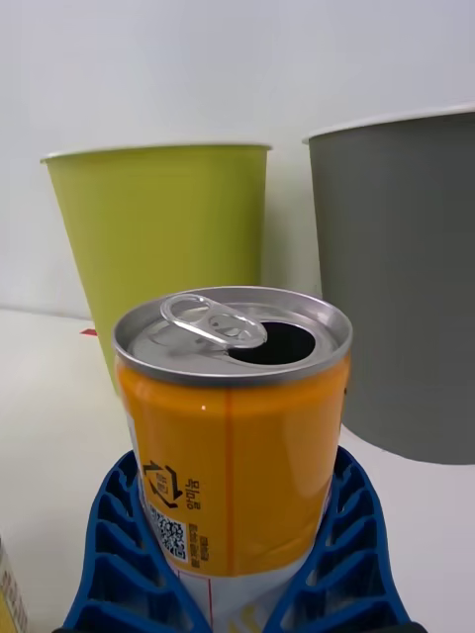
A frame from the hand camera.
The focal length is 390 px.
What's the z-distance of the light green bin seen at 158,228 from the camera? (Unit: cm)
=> Roughly 29.4 cm
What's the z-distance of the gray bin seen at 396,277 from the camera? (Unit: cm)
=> Roughly 24.4 cm
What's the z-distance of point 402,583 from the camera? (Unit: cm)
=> Roughly 20.1 cm
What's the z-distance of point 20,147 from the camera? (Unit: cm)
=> Roughly 55.4 cm
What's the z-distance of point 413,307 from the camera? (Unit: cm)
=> Roughly 24.6 cm
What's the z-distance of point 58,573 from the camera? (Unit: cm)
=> Roughly 21.7 cm
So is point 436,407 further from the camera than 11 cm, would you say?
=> Yes
